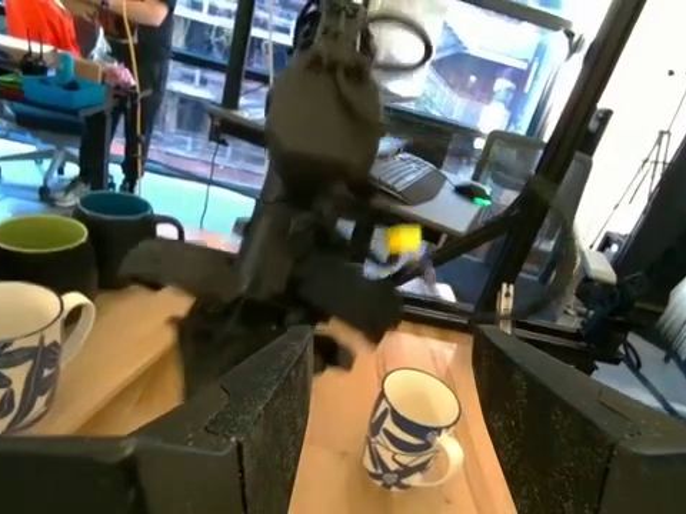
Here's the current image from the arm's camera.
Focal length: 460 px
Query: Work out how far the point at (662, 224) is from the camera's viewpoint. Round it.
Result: Along the camera's viewing axis, the point at (662, 224) is 3.1 metres out.
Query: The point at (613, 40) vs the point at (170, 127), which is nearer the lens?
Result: Between the point at (613, 40) and the point at (170, 127), the one more in the foreground is the point at (613, 40).
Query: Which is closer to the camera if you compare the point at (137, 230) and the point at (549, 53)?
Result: From the camera's viewpoint, the closer of the point at (137, 230) and the point at (549, 53) is the point at (137, 230).
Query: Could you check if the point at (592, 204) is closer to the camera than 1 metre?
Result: no
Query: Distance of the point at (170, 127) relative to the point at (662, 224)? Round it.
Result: The estimated distance from the point at (170, 127) to the point at (662, 224) is 3.7 metres.
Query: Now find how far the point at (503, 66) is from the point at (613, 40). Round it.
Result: The vector from the point at (613, 40) to the point at (503, 66) has a length of 3.2 metres.
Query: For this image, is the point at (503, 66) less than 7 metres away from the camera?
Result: yes
